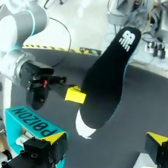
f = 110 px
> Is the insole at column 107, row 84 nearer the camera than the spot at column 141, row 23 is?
Yes
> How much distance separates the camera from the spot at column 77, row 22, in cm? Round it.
I'd estimate 143 centimetres.
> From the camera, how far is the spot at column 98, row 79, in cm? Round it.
Close to 23 centimetres.
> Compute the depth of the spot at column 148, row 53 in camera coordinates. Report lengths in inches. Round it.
That's 37 inches.
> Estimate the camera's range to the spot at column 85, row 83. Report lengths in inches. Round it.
Its depth is about 9 inches.
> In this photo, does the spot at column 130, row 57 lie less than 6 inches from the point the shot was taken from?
No
